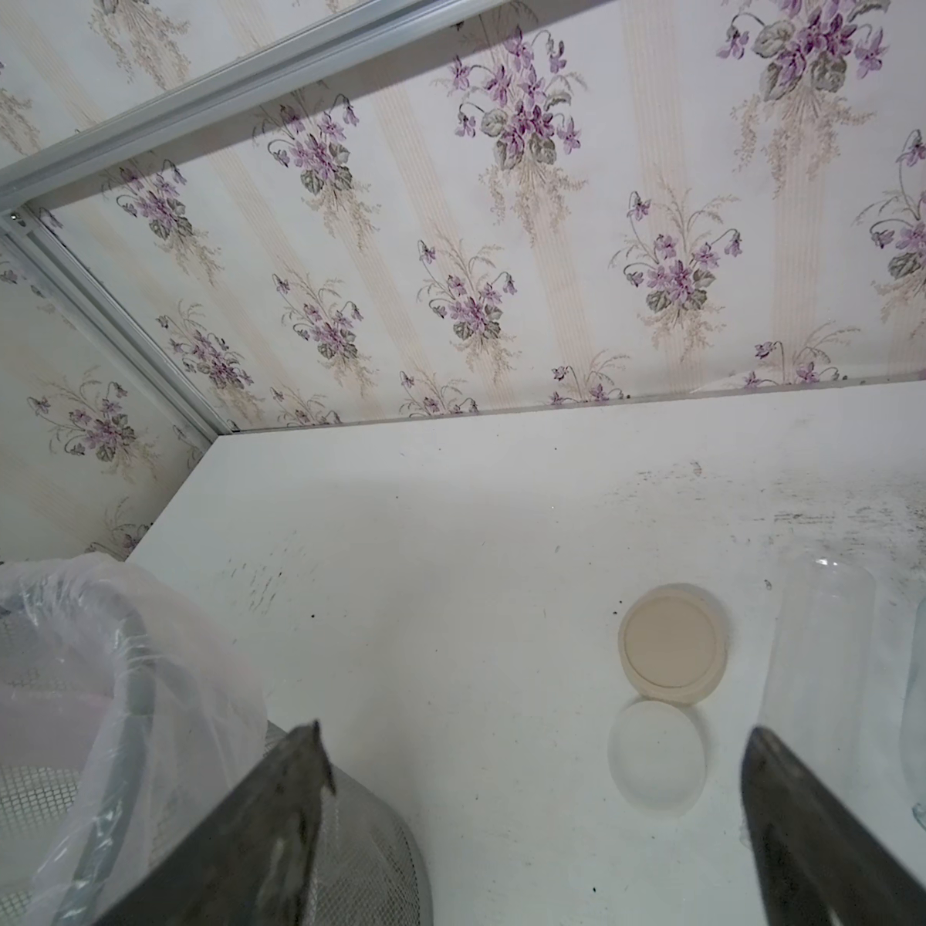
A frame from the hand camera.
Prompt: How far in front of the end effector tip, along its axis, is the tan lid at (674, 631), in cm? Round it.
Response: 25

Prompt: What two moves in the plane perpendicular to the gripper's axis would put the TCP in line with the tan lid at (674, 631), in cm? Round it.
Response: 11 to the right / 21 down

